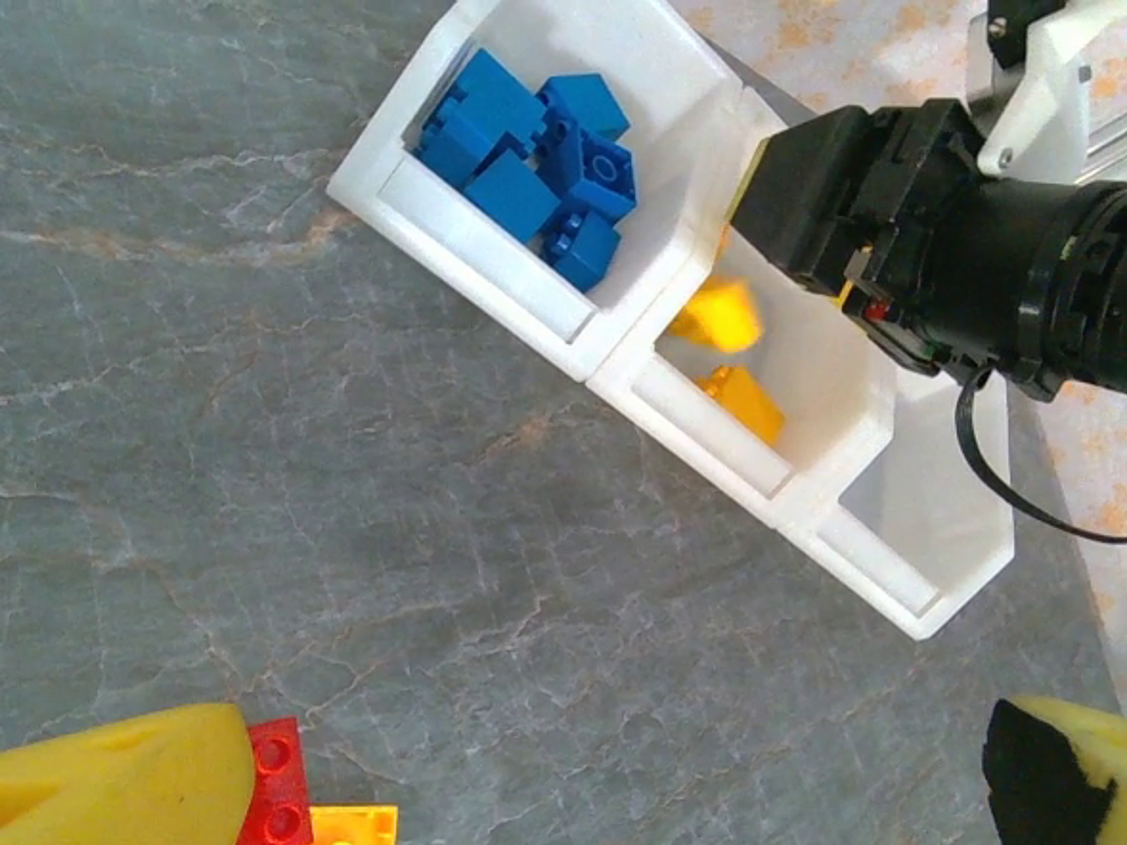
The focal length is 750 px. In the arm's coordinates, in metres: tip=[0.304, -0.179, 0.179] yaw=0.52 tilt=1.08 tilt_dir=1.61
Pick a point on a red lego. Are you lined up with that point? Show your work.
Red lego: pixel (278, 813)
Where the gripper would land if it went straight down: (278, 779)
Offset right in the image ≈ 0.001 m
Offset up in the image ≈ -0.008 m
Image right, in the arm's axes = (cos(yaw), sin(yaw)) = (cos(0.52), sin(0.52)) = (0.868, 0.497)
Image up, in the arm's axes = (-sin(yaw), cos(yaw)) = (-0.497, 0.868)
Move = offset right × image right + offset up × image up = 0.001 × (0.868, 0.497) + (-0.008) × (-0.497, 0.868) = (0.005, -0.006) m
Goal = tip + move = (0.304, -0.179) + (0.005, -0.006) = (0.309, -0.185) m
Distance to move = √(0.005² + (-0.006)²) = 0.008 m
Lined up (within 0.02 m)? 0.008 < 0.02, so yes
